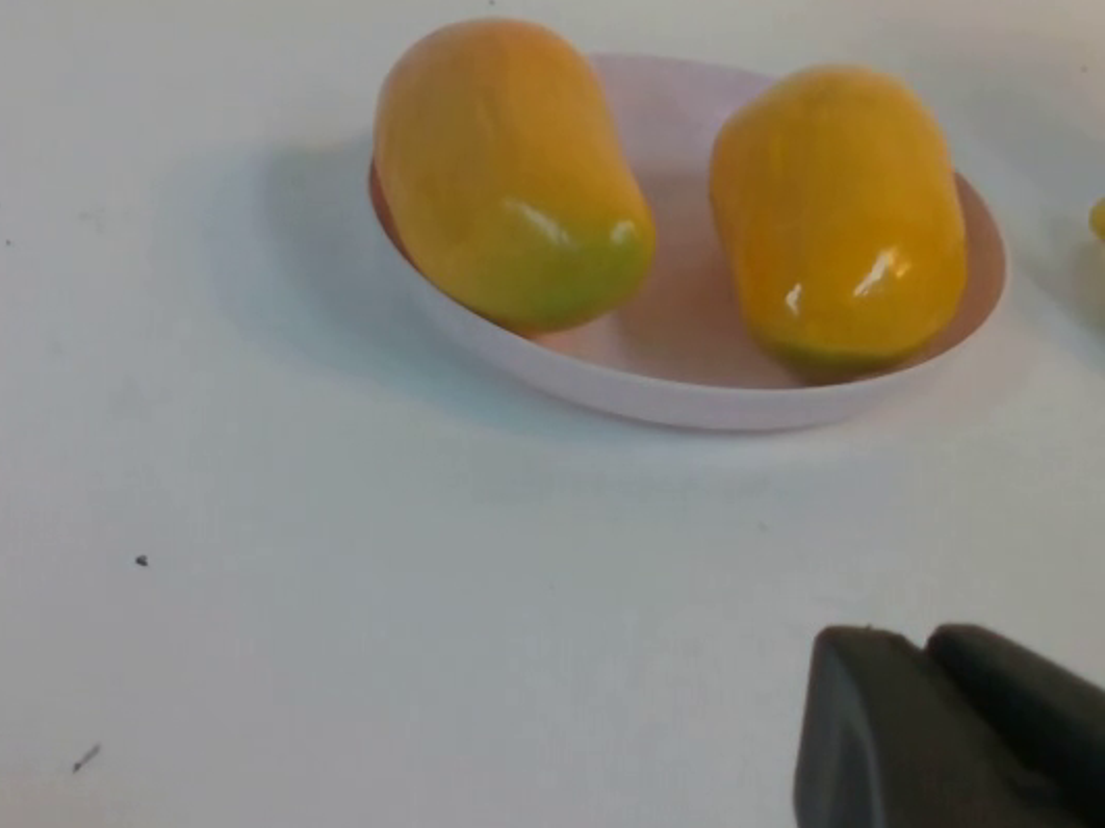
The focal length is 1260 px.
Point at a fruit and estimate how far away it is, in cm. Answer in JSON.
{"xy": [519, 211], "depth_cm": 30.7}
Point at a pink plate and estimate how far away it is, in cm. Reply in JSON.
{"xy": [673, 356], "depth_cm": 34.8}
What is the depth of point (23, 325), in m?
0.340
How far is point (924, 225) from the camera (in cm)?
31.5
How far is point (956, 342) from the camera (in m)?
0.336
